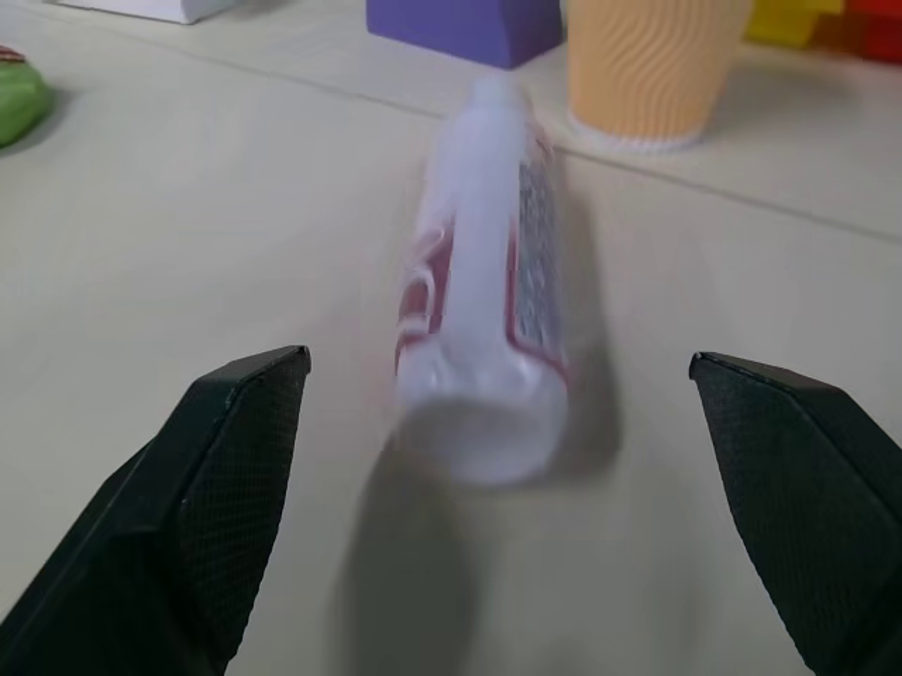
Query: The white tube width? Tell me briefly.
Result: About 1.4 in across.
Query: What's the distance to the white tube from the camera position? Tell me briefly.
Result: Around 4.4 in.
Query: From this vantage point, how far off is the pale cup? Answer in a sentence.
Result: I'd say 8.0 in.
